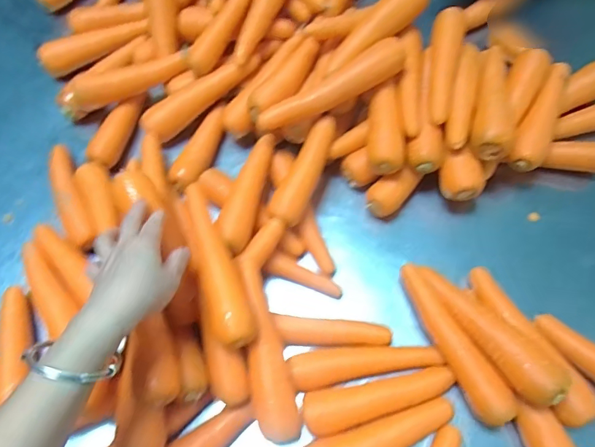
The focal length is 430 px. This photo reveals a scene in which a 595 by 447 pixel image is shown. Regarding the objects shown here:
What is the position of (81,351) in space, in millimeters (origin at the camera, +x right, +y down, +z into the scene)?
(-154, 91, 309)

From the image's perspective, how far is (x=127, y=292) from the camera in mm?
338

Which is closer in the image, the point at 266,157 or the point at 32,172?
the point at 266,157

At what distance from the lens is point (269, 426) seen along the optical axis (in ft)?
1.379

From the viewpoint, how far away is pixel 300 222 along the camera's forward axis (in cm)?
52.9

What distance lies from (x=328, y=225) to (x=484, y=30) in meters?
0.421

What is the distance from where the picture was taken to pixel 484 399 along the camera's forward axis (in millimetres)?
434

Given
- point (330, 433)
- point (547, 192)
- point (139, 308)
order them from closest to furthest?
point (139, 308) < point (330, 433) < point (547, 192)

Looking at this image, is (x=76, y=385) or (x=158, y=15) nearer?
(x=76, y=385)

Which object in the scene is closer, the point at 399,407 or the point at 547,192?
the point at 399,407

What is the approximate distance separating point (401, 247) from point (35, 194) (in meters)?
0.500

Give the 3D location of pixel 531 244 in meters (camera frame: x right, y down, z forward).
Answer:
(0.300, 0.026, 0.555)

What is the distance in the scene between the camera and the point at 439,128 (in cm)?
53.8

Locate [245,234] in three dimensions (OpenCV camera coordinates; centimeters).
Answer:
(-5.9, 1.3, 49.0)

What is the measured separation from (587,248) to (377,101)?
1.064ft

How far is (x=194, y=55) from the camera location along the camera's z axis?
1.976 feet

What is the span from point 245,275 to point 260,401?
12.6 centimetres

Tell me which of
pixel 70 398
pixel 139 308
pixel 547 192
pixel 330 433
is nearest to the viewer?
pixel 70 398

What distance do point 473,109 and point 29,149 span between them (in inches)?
24.39

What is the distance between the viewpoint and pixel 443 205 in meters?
0.581

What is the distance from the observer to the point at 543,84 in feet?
1.908

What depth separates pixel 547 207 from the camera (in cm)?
57.0

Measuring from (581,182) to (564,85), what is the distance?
13.5cm
